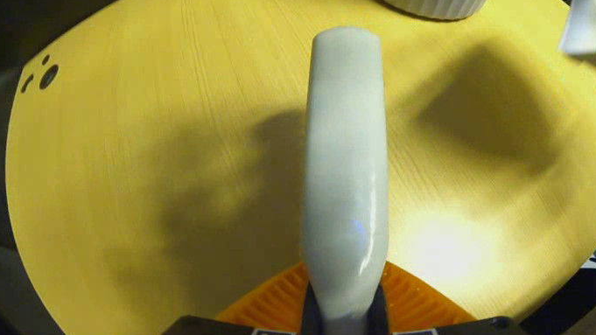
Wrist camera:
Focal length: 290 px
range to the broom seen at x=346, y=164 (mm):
105
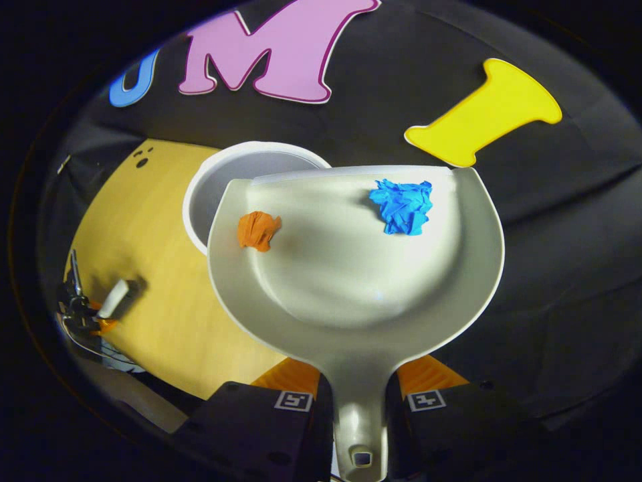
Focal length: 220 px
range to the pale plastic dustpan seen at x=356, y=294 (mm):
153
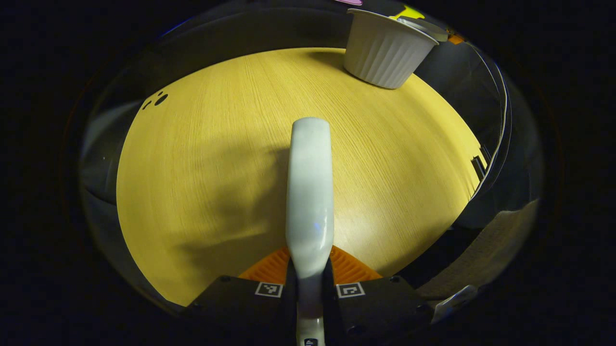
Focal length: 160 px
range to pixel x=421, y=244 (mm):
176
